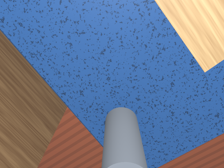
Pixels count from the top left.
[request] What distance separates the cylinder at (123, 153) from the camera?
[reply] 13.0 centimeters.
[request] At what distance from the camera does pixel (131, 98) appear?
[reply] 18.9 centimeters.
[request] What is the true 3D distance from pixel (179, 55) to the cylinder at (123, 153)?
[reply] 9.9 centimeters.
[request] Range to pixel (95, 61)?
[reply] 17.7 centimeters.
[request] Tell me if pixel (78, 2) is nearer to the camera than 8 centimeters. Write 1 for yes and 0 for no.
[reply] 0
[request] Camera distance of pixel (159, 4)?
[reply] 16.0 centimeters.
